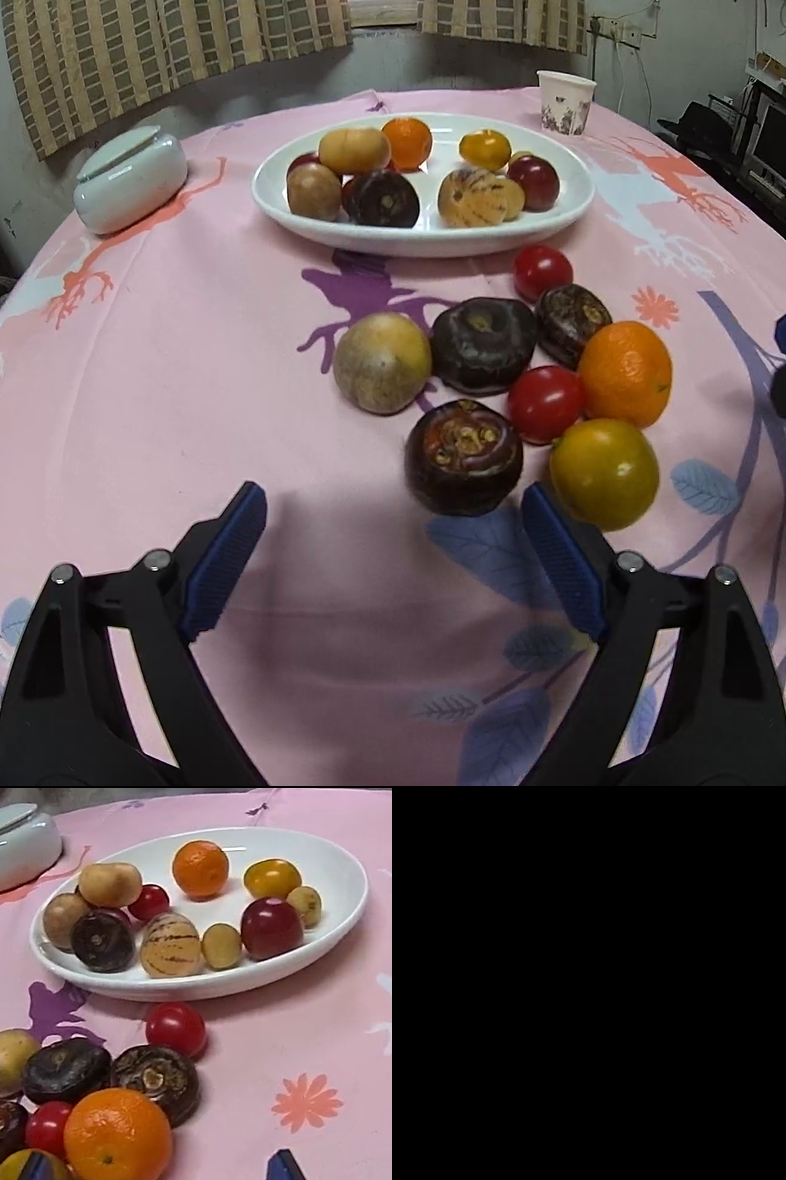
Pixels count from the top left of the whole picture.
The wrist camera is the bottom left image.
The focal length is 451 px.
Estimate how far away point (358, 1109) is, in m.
0.19
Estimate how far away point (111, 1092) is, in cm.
18.7
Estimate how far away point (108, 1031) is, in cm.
27.2
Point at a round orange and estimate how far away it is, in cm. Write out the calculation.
Position in the image: (118, 1142)
Edges: (80, 1179), (156, 1104)
Size in the image = √((156 − 80)² + (1179 − 1104)²) = 107 px
Real size ≈ 4.4 cm
Depth = focal length × real size ÷ size in the image = 451 × 4.4 ÷ 107 = 18.5 cm
